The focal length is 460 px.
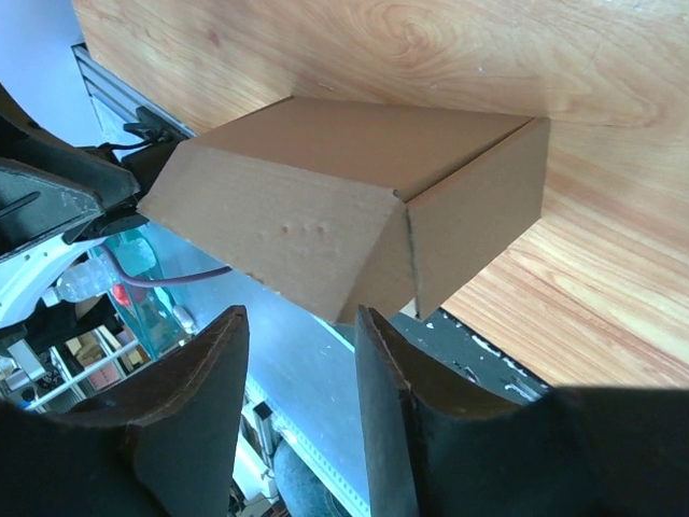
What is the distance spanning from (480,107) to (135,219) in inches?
14.21

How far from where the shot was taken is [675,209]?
0.188 metres

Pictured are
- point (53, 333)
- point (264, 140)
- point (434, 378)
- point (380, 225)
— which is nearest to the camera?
point (434, 378)

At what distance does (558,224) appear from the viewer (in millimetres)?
227

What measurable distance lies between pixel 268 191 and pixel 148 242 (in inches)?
30.65

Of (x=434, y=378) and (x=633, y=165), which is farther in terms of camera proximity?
(x=633, y=165)

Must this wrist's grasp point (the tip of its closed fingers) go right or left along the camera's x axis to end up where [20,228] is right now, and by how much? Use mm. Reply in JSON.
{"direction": "left", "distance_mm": 162}

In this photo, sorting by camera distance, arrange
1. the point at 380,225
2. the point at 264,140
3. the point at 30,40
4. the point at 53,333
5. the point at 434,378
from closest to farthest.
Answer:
the point at 434,378
the point at 380,225
the point at 264,140
the point at 30,40
the point at 53,333

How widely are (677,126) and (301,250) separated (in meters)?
0.140

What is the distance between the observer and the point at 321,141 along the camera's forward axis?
21.6 cm

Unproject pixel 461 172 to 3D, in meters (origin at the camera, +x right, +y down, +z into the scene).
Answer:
(0.042, -0.031, 0.174)

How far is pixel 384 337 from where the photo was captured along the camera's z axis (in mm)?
106

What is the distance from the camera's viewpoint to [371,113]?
0.250 metres

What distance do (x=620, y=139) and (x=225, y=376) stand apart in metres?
0.176

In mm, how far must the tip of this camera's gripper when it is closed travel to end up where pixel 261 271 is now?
36

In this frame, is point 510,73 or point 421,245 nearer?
point 421,245

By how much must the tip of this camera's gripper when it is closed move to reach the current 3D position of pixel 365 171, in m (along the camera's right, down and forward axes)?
(0.028, -0.050, 0.027)

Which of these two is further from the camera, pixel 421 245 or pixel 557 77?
pixel 557 77

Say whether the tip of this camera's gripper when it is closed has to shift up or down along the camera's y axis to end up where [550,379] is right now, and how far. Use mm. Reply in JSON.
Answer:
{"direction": "down", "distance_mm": 54}

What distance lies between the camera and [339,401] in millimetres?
543

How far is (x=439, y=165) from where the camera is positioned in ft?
0.567

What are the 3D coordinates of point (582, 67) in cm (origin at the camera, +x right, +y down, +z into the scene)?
(9.1, -7.3, 18.4)

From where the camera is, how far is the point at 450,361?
13.48 inches

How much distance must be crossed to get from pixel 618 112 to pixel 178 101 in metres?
0.413

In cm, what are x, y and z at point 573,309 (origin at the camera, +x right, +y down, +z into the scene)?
(11.5, 2.6, 24.5)

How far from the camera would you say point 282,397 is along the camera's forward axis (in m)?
0.728

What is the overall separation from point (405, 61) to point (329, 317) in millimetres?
154
